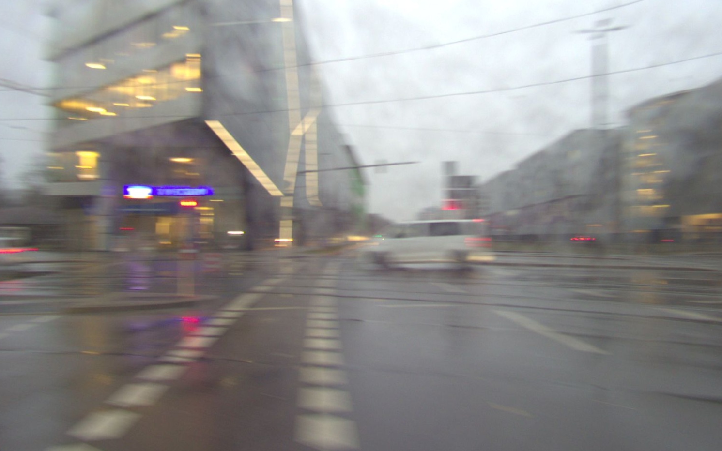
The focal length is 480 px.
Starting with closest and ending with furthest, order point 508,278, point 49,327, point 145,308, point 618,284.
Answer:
point 49,327 < point 145,308 < point 618,284 < point 508,278

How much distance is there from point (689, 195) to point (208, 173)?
73.5m

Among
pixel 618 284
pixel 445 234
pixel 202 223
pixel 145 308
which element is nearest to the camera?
pixel 145 308

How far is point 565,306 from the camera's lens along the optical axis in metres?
8.82

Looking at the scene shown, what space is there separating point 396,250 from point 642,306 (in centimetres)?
1089

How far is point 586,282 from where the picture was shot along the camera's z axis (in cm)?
1356

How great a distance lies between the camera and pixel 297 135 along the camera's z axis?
55.4 metres

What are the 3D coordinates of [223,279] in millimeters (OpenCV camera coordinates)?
(-4642, 1804, 16769)

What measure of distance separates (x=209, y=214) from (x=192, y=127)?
452 inches

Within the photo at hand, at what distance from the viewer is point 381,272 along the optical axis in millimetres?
19234

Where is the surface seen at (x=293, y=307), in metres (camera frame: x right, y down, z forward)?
(-1.32, 1.56, 9.59)

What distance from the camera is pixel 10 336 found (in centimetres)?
749

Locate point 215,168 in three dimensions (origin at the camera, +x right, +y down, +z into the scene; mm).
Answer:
(-12065, -4599, 41274)

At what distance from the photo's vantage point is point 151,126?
3274 centimetres

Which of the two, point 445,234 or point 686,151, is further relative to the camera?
point 686,151

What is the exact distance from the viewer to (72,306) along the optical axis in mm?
9889

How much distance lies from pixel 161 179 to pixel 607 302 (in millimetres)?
41700

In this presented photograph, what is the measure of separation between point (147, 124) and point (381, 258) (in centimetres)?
2175

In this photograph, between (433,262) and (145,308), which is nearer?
(145,308)

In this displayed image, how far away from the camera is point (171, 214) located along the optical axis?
37.7m

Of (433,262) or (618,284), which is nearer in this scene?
(618,284)

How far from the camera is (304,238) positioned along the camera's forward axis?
59117mm

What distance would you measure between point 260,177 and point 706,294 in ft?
110
